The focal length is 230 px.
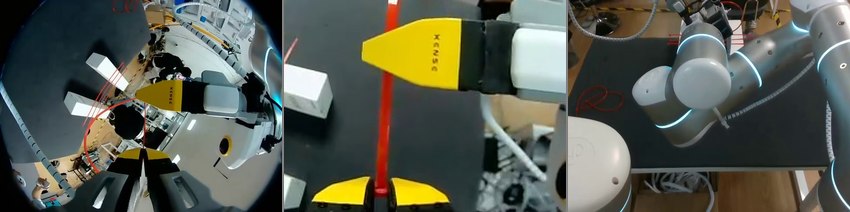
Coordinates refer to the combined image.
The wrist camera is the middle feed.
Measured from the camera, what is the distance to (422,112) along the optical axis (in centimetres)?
56.2

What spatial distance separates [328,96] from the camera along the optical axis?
0.466m

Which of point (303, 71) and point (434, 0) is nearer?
point (303, 71)

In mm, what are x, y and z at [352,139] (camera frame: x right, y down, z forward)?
(-162, 77, 491)

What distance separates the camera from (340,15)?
2.010 ft

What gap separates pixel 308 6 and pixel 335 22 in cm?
12.6

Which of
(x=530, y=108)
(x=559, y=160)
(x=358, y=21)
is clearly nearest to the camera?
(x=559, y=160)

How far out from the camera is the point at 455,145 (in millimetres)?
551

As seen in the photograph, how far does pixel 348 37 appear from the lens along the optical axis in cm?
58.9

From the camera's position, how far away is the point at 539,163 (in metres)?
1.095

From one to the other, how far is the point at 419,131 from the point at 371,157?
5.07 inches

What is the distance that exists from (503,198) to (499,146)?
308 millimetres

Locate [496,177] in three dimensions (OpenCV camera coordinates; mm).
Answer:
(414, 406, 1200)

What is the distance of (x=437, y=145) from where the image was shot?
21.23 inches

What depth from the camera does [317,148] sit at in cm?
46.0

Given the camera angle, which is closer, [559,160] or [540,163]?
[559,160]

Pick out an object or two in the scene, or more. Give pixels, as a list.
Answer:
- red tape (385,95)

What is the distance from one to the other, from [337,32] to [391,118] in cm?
29.9
